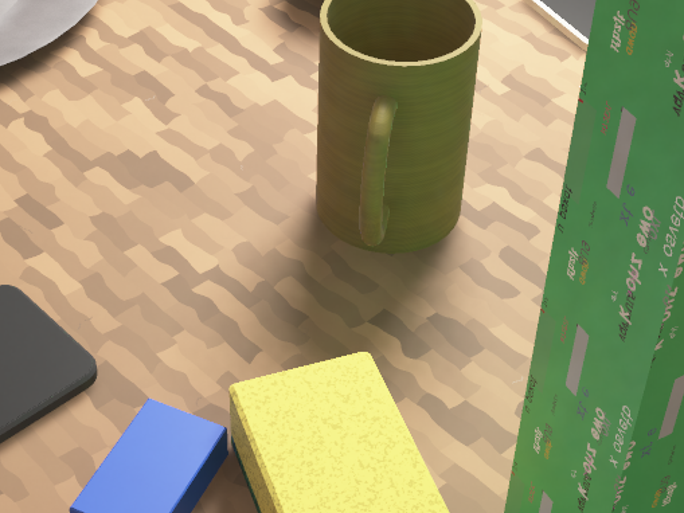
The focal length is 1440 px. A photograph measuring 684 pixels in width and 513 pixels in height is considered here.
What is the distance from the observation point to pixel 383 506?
0.54 meters

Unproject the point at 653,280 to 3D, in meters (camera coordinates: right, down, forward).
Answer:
(0.084, 0.006, 0.392)

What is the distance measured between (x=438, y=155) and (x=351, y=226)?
0.06m

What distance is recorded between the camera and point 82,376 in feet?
2.05

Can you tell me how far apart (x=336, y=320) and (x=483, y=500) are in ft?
0.38

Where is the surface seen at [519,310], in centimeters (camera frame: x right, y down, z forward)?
(8.2, 2.5, 67.2)

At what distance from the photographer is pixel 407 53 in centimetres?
69.8

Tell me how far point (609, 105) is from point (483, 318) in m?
0.29

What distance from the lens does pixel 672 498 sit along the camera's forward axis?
0.47 metres

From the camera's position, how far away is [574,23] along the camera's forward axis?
2.706 feet

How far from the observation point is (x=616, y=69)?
37.4 cm

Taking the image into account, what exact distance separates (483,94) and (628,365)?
389 mm

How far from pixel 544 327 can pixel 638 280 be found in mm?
61

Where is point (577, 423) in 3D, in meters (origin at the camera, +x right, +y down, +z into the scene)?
(0.074, 0.053, 0.456)

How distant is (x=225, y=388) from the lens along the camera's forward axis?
2.076ft

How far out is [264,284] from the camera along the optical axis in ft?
2.23

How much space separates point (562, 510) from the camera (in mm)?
486
